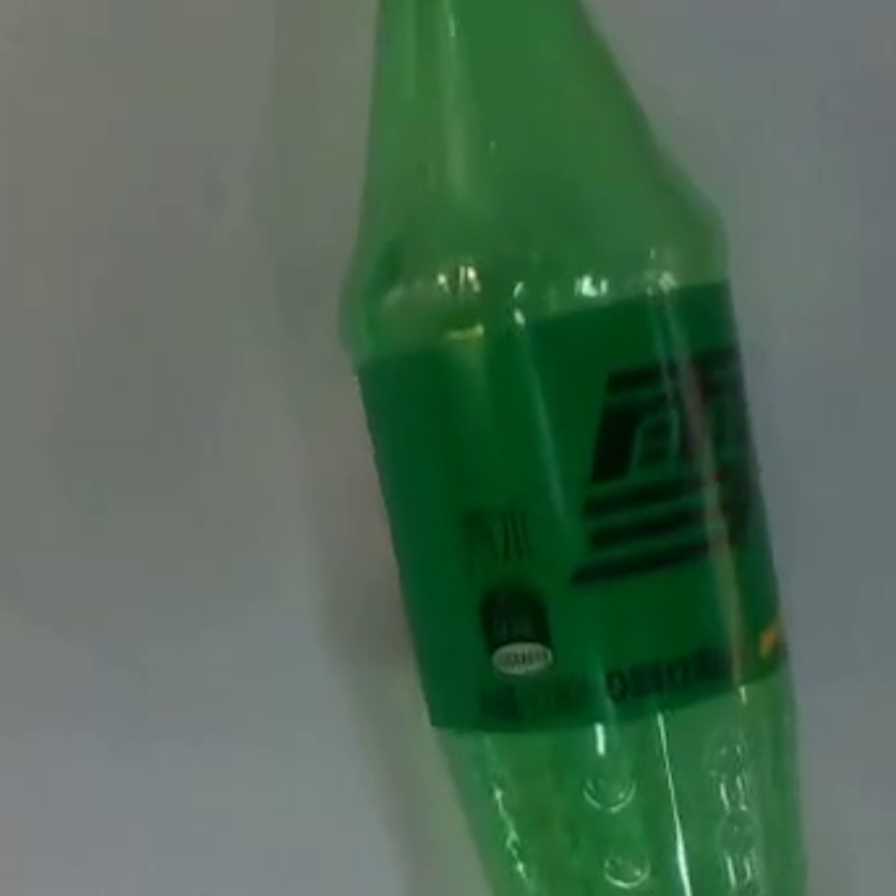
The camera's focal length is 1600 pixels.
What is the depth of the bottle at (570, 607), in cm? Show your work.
Real span: about 5.6 cm
Edges: (413, 636), (773, 570)
Span in pixels = sqrt((773 - 413)^2 + (636 - 570)^2) = 366 px
Depth = focal length * real span / span in pixels = 1600 * 5.6 / 366 = 24.5 cm
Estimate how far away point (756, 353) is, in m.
0.304
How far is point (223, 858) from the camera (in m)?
0.284
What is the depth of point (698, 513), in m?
0.237
